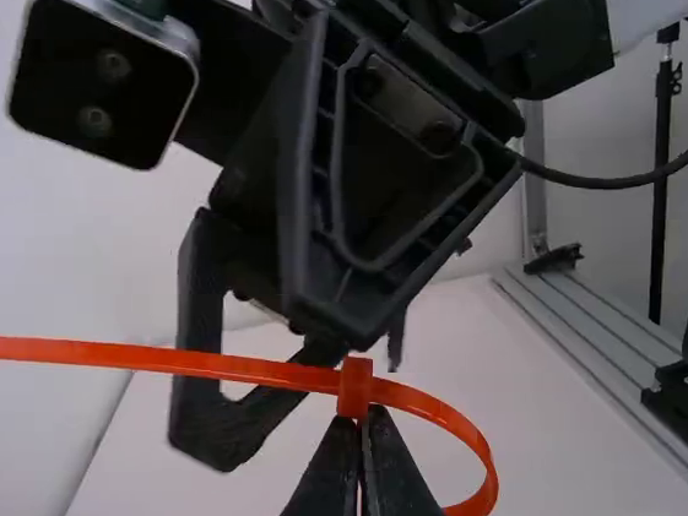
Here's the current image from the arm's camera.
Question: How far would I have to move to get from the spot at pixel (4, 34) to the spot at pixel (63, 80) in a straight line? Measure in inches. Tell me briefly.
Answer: Around 29.7 inches, point to point.

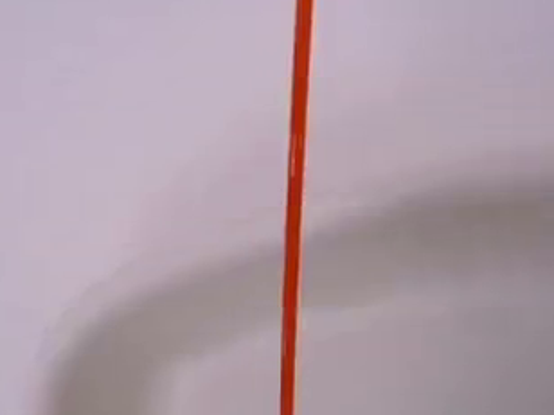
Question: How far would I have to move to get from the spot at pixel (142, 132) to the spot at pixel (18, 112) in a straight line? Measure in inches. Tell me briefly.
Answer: Around 2.7 inches, point to point.

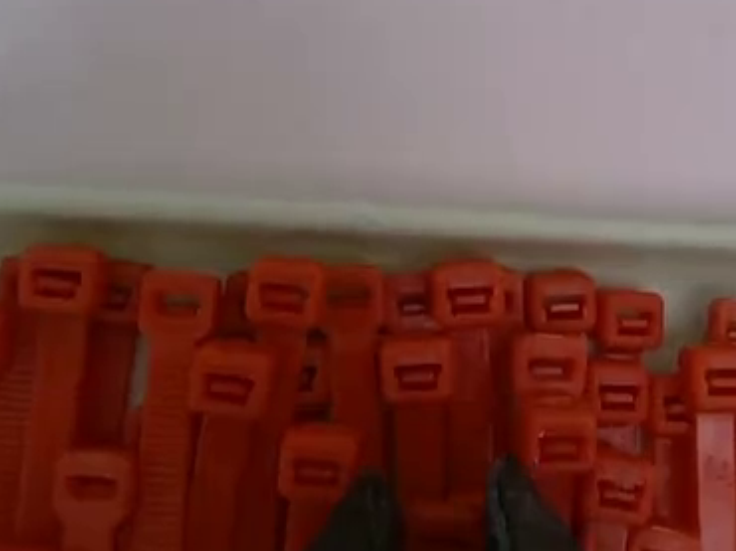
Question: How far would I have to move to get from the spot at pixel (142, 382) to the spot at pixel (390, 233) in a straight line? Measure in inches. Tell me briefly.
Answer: Around 1.5 inches, point to point.

